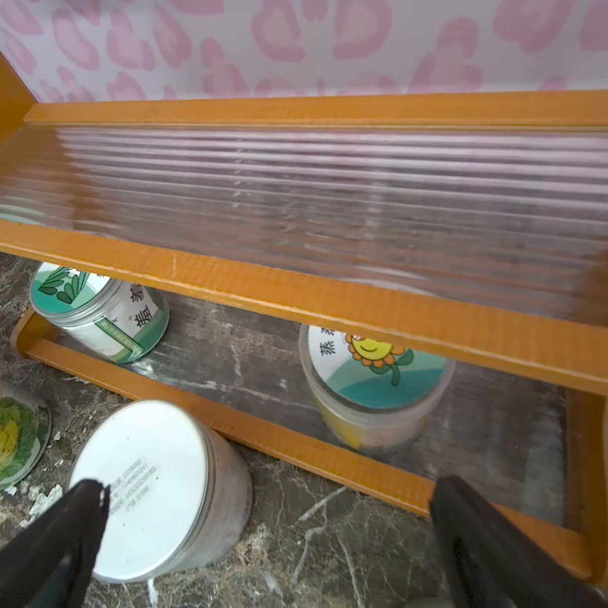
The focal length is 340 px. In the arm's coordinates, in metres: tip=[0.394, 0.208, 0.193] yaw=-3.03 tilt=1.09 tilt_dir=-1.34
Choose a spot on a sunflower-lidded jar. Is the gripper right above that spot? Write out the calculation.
Sunflower-lidded jar: at (376, 368)
Where the gripper would land: (323, 538)
Gap right in the picture: about 0.044 m
Gap up in the picture: about 0.068 m
Picture right, in the arm's axes = (cos(yaw), sin(yaw)) = (cos(-3.03), sin(-3.03)) = (-0.994, -0.111)
Picture up, in the arm's axes = (-sin(yaw), cos(yaw)) = (0.111, -0.994)
Move = gap right * picture right + gap up * picture up = 0.044 * (-0.994, -0.111) + 0.068 * (0.111, -0.994) = (-0.036, -0.072) m
Target = tip + move = (0.394, 0.208) + (-0.036, -0.072) = (0.358, 0.136) m
Distance to move = sqrt((-0.036)^2 + (-0.072)^2) = 0.080 m
Lined up (within 0.02 m)? 0.080 >= 0.02, so no
